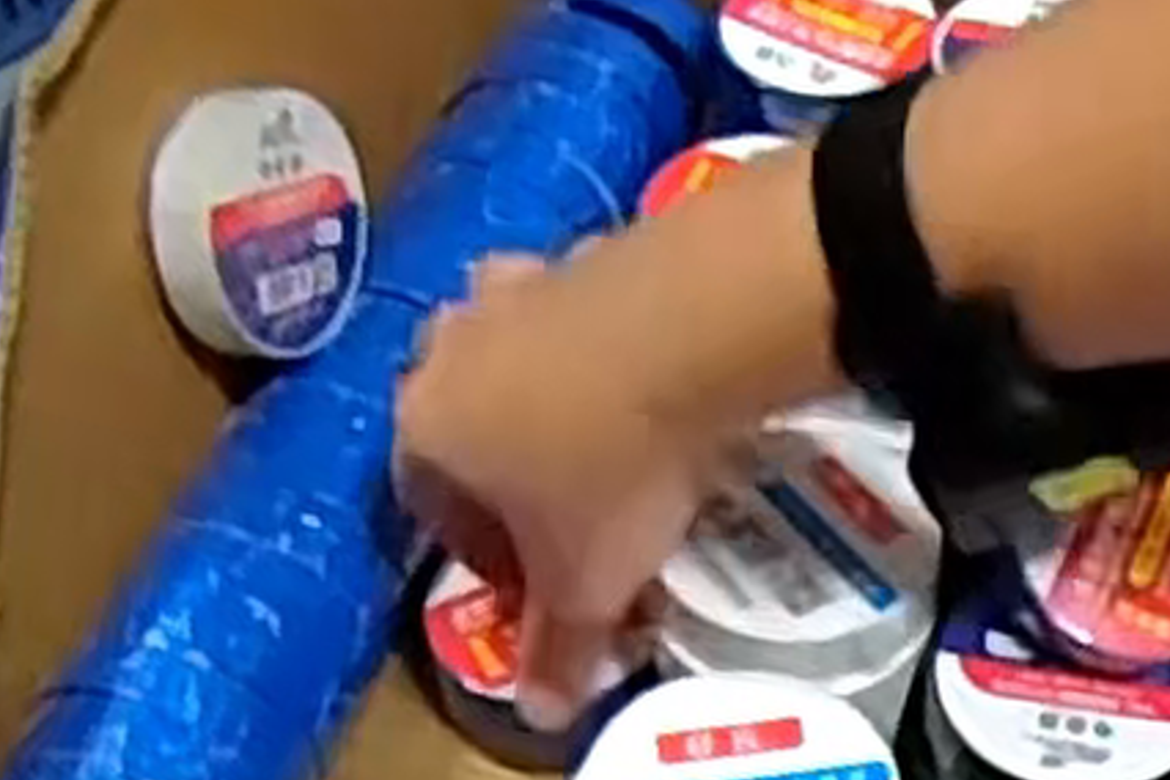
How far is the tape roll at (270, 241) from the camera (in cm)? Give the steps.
Edge pixels: (256, 86), (256, 363)
Physical span ≈ 7.2 cm
Span in pixels = 363 - 86 = 277 px
Focal length ≈ 2150 px
Distance = focal length * physical span / span in pixels = 2150 * 7.2 / 277 = 55.9 cm
